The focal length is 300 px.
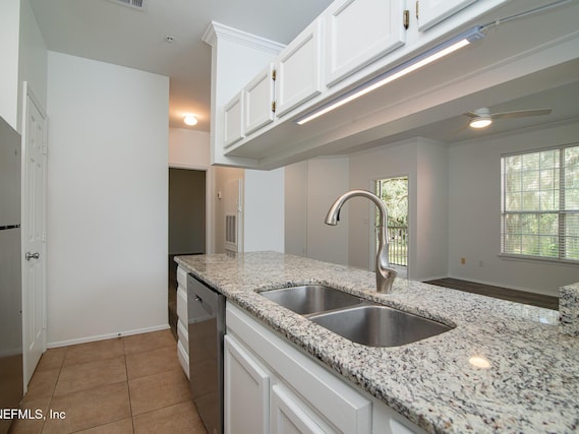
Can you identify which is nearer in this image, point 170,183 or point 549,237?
point 549,237

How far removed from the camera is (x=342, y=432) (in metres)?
0.67

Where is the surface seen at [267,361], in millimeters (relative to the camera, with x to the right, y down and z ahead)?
(-76, 486, 993)

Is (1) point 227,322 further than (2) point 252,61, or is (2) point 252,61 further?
(2) point 252,61

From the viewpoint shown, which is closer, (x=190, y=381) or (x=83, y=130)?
(x=190, y=381)

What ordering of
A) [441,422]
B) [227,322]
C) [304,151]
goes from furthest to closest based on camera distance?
[304,151], [227,322], [441,422]

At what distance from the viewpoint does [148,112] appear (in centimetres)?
318

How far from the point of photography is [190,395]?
6.66 ft

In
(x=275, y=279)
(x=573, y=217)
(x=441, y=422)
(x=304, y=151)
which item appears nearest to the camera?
(x=441, y=422)

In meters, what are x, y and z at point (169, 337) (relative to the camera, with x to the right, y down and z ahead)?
(-1.24, 1.25, 3.00)

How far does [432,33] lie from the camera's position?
88cm

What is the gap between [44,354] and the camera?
2.57 m

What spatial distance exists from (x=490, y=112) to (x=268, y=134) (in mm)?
2489

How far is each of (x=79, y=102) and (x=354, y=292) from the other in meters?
3.17

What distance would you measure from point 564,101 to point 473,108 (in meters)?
3.78

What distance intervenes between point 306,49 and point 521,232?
533 centimetres

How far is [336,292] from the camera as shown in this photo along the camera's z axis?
4.91 feet

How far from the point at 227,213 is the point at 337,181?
3.78 metres

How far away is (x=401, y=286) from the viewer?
1429 mm

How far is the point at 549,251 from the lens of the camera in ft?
15.5

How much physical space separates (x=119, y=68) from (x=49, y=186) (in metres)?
1.40

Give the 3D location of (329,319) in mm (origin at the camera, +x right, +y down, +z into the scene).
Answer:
(150, 392, 1135)

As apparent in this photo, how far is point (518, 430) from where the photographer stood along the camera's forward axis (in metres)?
0.47
